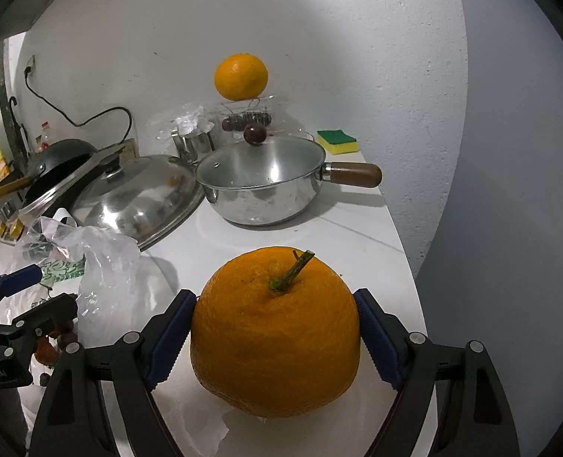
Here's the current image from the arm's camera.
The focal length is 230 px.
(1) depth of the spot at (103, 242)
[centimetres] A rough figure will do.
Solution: 17 cm
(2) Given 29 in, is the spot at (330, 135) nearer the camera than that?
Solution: Yes
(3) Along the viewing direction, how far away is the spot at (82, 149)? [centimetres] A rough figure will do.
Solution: 45 cm
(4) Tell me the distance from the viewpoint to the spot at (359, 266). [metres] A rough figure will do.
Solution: 0.22 m
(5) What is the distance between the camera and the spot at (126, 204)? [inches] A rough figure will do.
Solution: 11 in
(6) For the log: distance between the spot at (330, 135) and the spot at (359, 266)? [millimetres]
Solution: 349 mm
